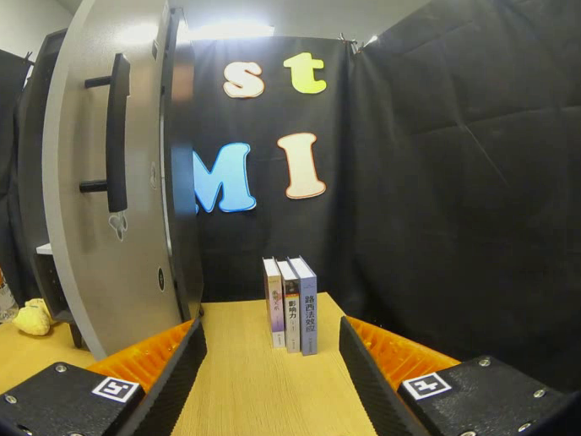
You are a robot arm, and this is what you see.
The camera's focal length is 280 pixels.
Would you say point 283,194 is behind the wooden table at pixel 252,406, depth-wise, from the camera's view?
Yes
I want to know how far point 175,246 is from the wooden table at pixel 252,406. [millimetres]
Roughly 403 mm
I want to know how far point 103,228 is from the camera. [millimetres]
Roughly 190 mm
